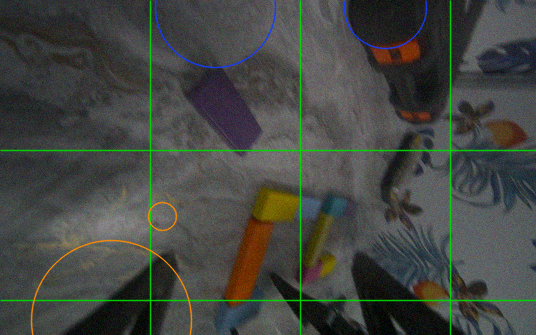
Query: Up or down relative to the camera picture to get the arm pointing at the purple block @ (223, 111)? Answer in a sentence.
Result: Shift up.
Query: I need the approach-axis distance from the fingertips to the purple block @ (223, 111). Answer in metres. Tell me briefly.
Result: Something like 0.071 metres.
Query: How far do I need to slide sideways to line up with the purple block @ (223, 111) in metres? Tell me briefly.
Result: From here, 0.029 metres to the left.
